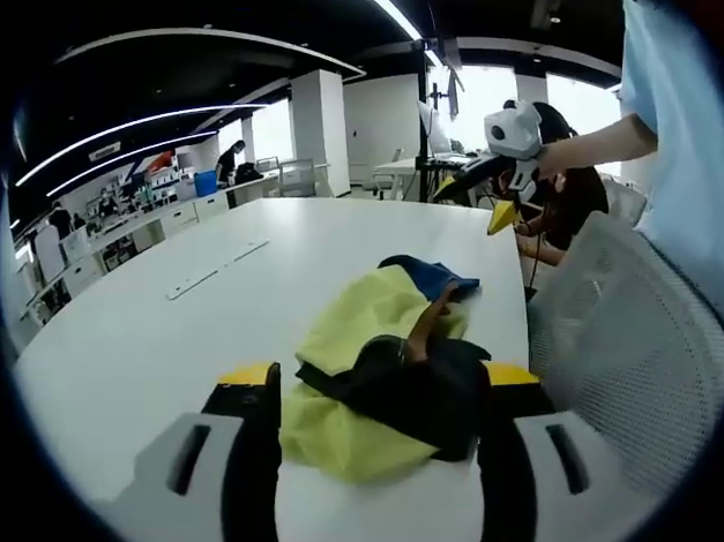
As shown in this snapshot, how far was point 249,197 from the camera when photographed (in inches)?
103.24

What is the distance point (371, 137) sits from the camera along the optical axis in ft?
14.859

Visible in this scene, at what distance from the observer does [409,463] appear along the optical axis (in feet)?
0.458

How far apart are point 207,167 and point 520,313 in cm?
809.1

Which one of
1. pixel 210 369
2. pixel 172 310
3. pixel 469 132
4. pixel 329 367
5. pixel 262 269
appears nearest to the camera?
pixel 329 367

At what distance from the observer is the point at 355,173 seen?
196.86 inches

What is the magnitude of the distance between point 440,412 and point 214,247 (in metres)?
0.662

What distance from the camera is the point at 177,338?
0.277 metres

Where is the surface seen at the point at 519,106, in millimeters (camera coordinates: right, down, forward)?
(211, -223, 222)

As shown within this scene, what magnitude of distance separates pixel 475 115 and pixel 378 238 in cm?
446.4

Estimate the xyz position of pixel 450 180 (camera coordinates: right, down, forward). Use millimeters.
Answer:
(135, -139, 338)

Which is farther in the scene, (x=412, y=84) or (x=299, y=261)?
(x=412, y=84)

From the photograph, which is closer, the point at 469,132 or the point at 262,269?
the point at 262,269

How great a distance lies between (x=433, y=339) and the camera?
0.242 m

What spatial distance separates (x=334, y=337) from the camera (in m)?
0.249

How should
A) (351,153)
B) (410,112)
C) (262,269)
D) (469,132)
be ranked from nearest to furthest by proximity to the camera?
(262,269)
(469,132)
(410,112)
(351,153)

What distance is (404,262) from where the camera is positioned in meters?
0.336

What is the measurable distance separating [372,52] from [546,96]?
332.9 centimetres

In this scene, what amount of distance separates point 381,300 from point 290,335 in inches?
4.80

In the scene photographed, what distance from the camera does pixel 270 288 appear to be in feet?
1.264

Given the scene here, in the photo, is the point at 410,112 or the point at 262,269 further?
the point at 410,112

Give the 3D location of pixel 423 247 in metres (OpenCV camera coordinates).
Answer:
(0.122, -0.047, 0.477)

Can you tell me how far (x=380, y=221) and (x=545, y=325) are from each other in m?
0.491
